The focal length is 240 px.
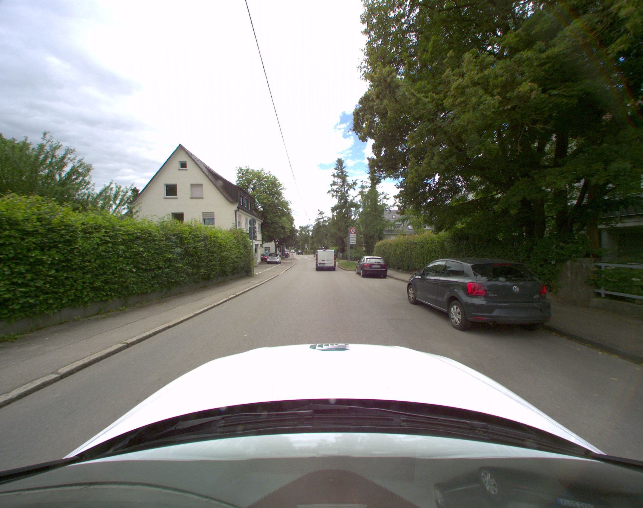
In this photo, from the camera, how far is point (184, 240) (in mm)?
9211

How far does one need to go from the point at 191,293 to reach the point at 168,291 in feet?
3.16

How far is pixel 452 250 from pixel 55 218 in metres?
13.4

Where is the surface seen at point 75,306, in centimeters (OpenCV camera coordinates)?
(-559, 120, 538)

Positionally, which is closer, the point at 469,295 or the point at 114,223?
the point at 469,295

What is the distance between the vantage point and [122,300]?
660cm

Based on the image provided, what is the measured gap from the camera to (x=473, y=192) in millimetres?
11428

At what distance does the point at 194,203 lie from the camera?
23286mm

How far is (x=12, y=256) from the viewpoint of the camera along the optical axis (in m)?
4.21

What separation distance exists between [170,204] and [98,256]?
66.8 feet

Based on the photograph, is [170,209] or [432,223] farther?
[170,209]

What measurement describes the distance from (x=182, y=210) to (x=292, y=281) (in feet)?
53.6

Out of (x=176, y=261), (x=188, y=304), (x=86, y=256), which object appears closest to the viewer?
(x=86, y=256)

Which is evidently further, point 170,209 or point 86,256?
point 170,209

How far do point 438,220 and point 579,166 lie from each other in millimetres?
4032

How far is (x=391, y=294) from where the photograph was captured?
8897 millimetres

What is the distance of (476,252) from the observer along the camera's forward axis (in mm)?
9776

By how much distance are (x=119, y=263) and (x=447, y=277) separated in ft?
26.8

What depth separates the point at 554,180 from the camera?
16.3ft

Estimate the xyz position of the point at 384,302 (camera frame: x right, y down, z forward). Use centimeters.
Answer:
(182, 154, 752)

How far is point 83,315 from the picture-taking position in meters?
5.49

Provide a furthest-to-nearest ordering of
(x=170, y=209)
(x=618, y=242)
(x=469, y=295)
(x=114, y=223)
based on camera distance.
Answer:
(x=170, y=209) > (x=618, y=242) > (x=114, y=223) > (x=469, y=295)

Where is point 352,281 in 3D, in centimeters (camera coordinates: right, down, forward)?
(142, 156, 1307)
